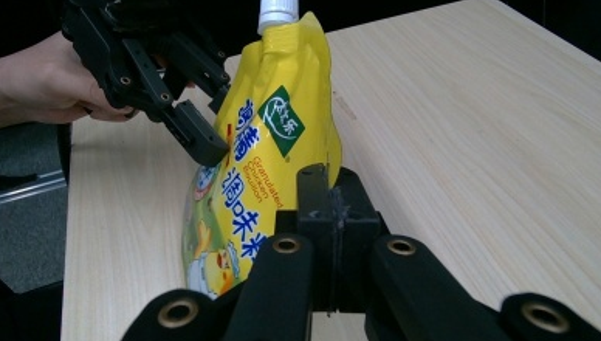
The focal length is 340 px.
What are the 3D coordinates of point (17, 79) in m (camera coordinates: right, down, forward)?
(-0.226, -0.072, 0.259)

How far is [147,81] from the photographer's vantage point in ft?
0.64

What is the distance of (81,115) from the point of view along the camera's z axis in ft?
0.95

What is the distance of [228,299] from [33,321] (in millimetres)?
383

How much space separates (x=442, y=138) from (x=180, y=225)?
0.26m

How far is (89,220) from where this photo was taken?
0.29m

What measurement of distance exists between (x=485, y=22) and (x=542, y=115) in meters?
0.18

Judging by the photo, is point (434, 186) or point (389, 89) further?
point (389, 89)

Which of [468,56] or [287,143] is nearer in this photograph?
[287,143]

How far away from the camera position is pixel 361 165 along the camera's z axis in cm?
32.1

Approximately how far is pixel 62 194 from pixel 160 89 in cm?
117.5

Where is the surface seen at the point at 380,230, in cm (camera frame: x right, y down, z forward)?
(1.8, 1.4, 7.8)

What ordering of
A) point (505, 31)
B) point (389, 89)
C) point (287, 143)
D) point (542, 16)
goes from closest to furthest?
point (287, 143) → point (389, 89) → point (505, 31) → point (542, 16)

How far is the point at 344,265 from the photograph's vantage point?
7.8 cm

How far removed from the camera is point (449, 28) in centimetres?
45.8

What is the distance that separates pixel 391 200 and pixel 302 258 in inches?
9.54

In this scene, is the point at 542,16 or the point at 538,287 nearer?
the point at 538,287

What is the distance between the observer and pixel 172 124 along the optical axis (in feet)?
0.66

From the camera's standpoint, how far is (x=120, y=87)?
0.631 feet

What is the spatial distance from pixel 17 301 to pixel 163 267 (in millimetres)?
218

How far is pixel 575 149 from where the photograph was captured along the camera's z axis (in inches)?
12.84

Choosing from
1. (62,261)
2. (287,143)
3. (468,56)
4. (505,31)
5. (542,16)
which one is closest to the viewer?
(287,143)

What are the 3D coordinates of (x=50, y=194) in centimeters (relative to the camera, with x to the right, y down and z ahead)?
(-85.2, 8.2, 111.5)
